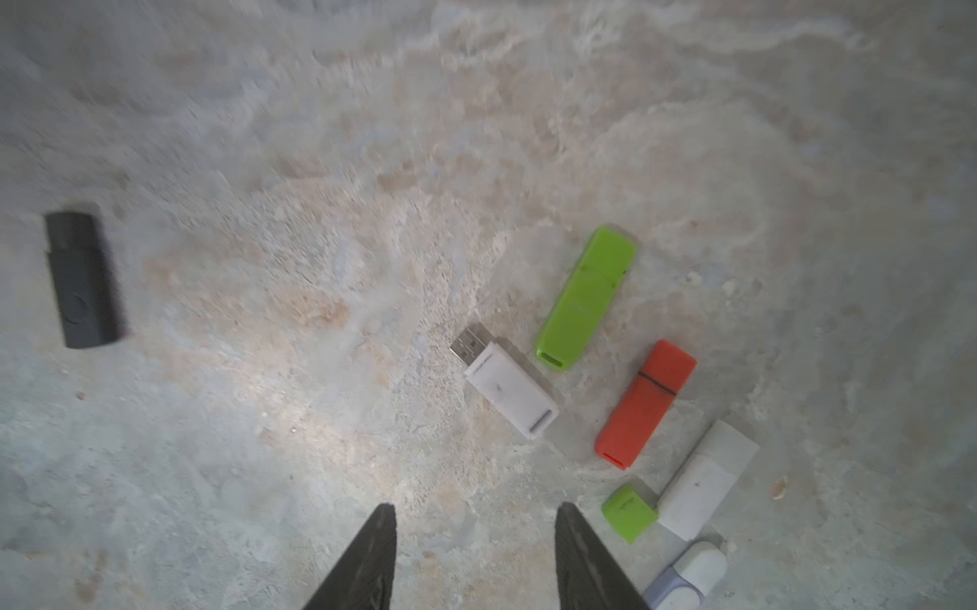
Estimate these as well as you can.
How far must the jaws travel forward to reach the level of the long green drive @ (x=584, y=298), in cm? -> 7.2
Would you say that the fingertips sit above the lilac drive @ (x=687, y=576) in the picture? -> yes
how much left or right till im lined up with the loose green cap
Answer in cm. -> right 7.0
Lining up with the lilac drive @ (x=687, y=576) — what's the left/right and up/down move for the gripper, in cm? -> right 9.9; down 8.2
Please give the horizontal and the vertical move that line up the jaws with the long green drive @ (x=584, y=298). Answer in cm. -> right 4.6; up 3.1
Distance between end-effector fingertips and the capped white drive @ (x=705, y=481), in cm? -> 12.1
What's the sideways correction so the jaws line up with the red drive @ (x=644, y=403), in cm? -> right 7.4
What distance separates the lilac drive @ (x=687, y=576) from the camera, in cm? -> 16.0
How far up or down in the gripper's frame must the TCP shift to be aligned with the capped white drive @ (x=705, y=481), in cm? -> down 4.2
